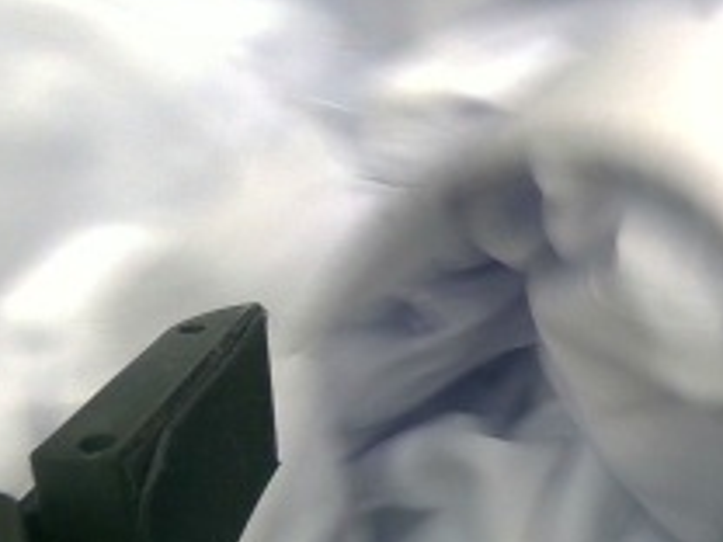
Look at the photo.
The camera depth at pixel (46, 536) is seven centimetres.
The shirt at (641, 244) and pixel (102, 234) differ in depth, and the closer of them is the shirt at (641, 244).
The distance between the lens and pixel (5, 192) is twenty centimetres.
The Euclidean distance from the shirt at (641, 244) to pixel (255, 251) measures twelve centimetres.
